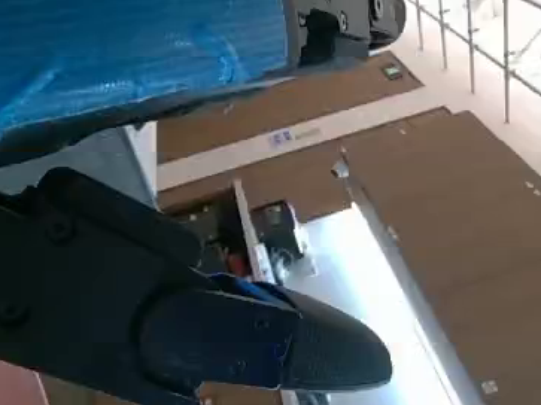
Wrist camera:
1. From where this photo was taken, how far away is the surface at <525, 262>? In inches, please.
Somewhere near 88.9 in.
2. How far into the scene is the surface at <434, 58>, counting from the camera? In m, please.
Close to 3.995 m.
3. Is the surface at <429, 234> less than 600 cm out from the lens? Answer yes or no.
Yes.
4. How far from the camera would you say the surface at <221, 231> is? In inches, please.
About 116.3 in from the camera.
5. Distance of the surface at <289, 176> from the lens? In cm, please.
312.3 cm from the camera.
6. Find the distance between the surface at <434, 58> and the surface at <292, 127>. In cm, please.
Around 120.8 cm.
